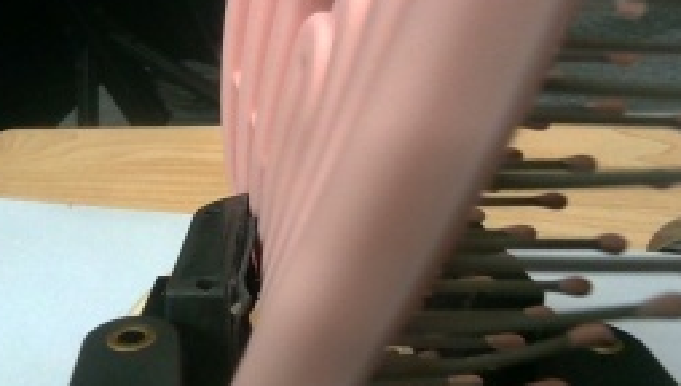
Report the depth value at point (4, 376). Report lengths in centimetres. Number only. 28.2
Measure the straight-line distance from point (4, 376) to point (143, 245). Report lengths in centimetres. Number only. 10.0
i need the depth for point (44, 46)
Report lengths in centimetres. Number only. 128.9
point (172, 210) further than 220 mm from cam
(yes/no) Yes
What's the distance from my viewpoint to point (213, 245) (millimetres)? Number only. 89
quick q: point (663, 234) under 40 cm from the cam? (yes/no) Yes
